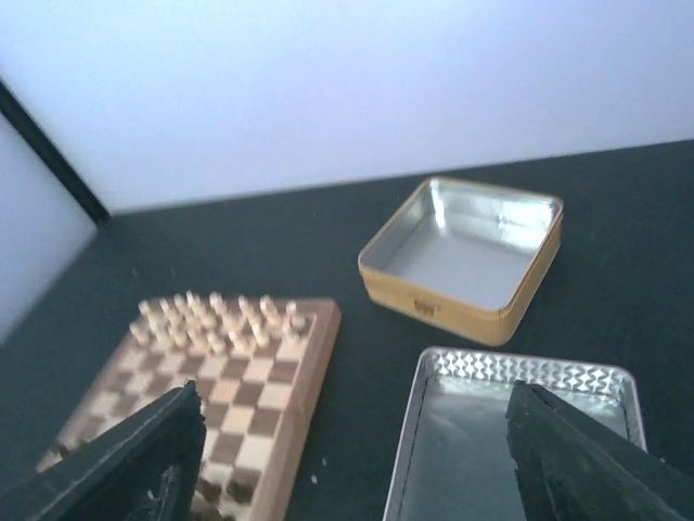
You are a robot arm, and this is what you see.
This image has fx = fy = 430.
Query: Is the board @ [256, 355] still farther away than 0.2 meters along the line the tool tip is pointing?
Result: yep
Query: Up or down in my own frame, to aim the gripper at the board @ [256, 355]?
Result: down
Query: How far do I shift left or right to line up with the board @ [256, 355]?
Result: left: 10.6 centimeters
